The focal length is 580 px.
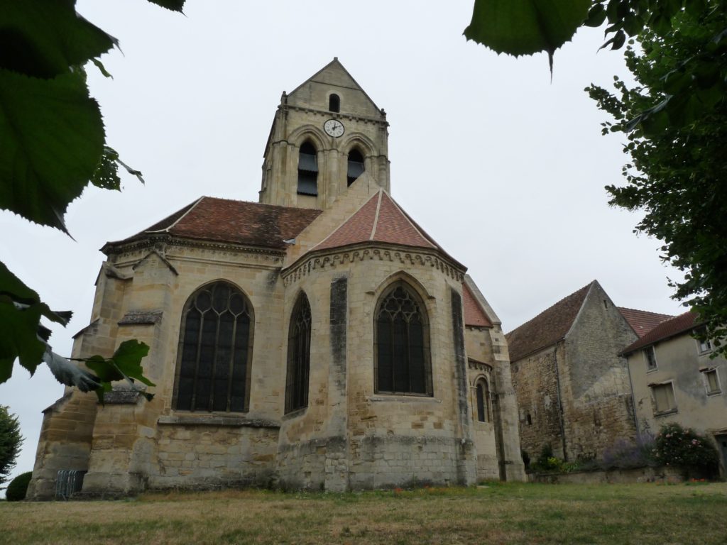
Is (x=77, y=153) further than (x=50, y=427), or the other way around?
(x=50, y=427)

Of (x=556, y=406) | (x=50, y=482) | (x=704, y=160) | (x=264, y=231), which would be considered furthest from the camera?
(x=556, y=406)

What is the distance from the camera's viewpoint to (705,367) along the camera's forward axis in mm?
22141

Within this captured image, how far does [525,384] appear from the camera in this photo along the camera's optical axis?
32219 mm

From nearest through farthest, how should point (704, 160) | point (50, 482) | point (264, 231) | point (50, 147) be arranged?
point (50, 147), point (704, 160), point (50, 482), point (264, 231)

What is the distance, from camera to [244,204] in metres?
21.7

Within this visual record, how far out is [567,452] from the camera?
2800cm

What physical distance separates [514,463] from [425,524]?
1294 centimetres

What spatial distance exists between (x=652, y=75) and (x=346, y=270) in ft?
32.8

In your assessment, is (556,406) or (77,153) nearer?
(77,153)

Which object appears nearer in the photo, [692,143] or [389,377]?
[692,143]

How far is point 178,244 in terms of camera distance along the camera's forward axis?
17.7 metres

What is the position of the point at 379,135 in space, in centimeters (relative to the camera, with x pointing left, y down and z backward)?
(-82, -709, -3014)

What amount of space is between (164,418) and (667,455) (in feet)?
56.9

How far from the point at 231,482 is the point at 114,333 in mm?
5507

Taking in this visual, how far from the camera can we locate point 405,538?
6664 millimetres

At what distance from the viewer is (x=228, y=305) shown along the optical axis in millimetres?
17797

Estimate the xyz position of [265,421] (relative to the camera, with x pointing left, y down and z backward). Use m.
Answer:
(2.77, 4.21, -16.45)

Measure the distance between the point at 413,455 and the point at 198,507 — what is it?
539 centimetres

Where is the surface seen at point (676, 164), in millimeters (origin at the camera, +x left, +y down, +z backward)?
(-4431, -1520, -8250)

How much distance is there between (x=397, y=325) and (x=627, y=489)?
6.94m

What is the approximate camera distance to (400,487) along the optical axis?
13.5 m

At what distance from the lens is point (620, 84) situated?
9953mm
